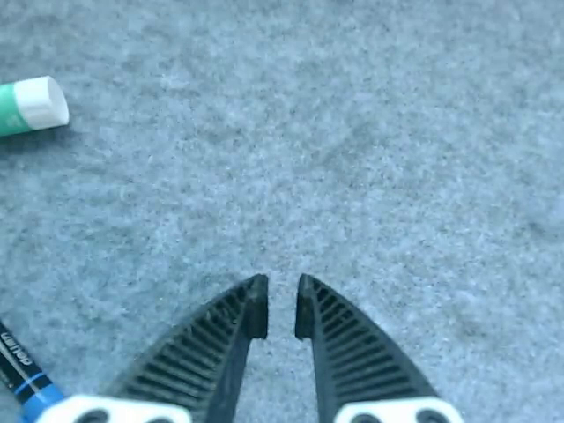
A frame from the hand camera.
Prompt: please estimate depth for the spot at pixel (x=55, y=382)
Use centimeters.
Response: I'd say 14.2 centimeters.

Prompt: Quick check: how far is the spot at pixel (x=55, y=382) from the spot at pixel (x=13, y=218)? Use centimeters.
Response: It's about 6.6 centimeters.

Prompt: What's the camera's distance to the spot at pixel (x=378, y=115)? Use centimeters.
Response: Depth: 18.5 centimeters.

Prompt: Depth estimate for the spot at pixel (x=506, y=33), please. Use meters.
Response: 0.206 meters from the camera.

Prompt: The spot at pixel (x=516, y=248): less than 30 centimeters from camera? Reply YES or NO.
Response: YES

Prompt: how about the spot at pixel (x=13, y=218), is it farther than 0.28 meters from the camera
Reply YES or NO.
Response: NO

